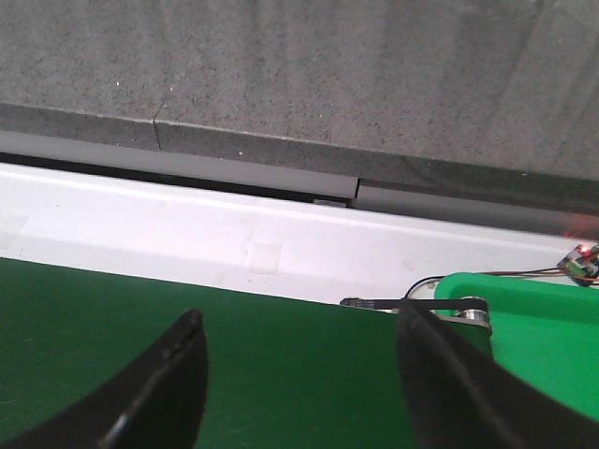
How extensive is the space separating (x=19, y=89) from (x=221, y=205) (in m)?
0.243

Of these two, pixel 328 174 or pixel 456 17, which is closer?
pixel 328 174

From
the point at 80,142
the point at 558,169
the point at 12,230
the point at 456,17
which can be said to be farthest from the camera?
the point at 456,17

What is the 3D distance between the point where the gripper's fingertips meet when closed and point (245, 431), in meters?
0.212

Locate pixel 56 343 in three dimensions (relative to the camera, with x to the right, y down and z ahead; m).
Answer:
(-0.175, 0.092, 0.328)

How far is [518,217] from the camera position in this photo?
49.6cm

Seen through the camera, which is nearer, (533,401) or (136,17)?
(533,401)

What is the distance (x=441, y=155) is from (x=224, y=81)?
0.250 m

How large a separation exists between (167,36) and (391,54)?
0.281 m

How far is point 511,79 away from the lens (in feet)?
1.800

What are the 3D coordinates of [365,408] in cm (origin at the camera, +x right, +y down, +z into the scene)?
(4.2, 13.0, 30.9)

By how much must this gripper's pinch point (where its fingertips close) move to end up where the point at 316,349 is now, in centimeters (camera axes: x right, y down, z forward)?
(0.9, 6.6, 21.7)

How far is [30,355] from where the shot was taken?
32.2 cm

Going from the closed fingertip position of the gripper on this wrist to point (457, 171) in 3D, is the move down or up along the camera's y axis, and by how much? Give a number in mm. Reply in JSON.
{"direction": "up", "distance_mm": 74}

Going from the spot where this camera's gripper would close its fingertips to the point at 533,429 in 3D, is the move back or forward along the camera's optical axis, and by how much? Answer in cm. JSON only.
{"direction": "back", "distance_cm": 5.5}

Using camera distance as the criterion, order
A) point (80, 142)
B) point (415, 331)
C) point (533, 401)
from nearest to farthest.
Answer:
point (533, 401) < point (415, 331) < point (80, 142)

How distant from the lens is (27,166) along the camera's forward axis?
543 millimetres

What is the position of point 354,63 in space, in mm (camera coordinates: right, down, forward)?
(62, -183, 556)

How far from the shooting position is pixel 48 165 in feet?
1.787

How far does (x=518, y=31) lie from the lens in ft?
2.071

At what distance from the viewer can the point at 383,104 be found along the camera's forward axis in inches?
19.72

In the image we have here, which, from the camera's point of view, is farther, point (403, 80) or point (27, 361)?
point (403, 80)

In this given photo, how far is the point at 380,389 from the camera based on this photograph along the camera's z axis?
0.317m

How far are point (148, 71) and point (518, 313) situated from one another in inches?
18.22

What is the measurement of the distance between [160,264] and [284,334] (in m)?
0.175

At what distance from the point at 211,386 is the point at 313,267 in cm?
17.6

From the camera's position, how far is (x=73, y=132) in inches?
19.06
